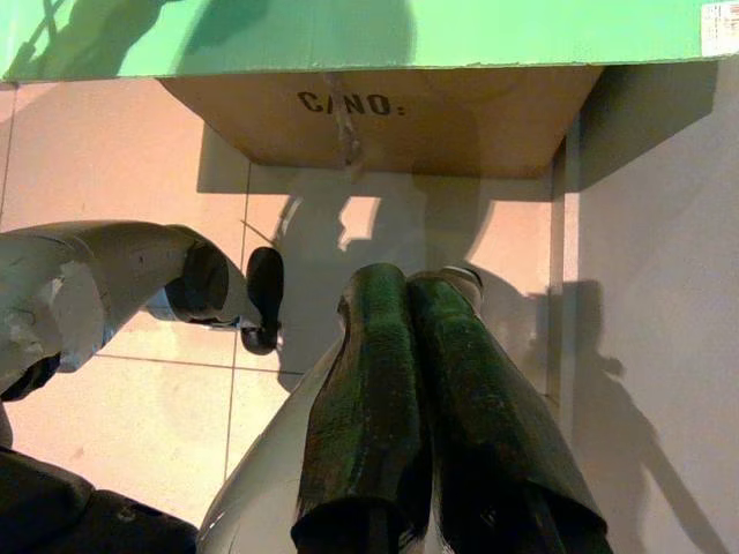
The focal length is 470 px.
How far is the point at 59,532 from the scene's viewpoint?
220 mm

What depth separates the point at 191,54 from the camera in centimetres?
30.5

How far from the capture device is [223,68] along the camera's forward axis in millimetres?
297

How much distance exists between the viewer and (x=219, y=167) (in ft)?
2.46

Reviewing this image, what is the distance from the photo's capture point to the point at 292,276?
71.8 centimetres

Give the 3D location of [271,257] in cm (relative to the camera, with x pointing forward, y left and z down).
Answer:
(68.7, 14.4, -2.3)

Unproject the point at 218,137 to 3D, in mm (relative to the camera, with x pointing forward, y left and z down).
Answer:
(746, 241, -216)

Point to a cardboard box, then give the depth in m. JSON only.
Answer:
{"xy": [393, 122], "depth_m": 0.504}

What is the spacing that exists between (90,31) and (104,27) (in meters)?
0.01

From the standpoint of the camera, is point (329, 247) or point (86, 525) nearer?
point (86, 525)

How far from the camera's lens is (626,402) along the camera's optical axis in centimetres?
43.3

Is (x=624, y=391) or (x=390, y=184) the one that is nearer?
(x=624, y=391)

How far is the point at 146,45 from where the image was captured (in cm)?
31.4

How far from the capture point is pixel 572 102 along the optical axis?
0.41 m

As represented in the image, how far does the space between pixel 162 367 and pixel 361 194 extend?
42.0 cm

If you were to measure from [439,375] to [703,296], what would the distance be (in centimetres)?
31.8

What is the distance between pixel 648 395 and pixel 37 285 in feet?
1.45

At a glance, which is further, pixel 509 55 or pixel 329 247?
pixel 329 247
